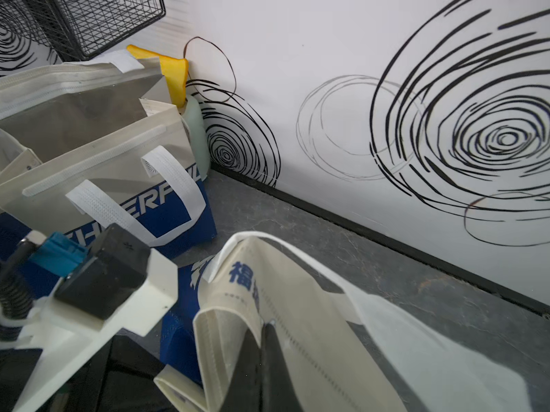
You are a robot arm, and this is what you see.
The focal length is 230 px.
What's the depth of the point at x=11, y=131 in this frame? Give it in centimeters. 24.1cm from the camera.
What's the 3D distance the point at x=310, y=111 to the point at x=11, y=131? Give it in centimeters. Roughly 40.7cm in a straight line.
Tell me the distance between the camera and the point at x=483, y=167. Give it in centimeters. Roughly 35.6cm.
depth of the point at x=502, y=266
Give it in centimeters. About 45.4cm.
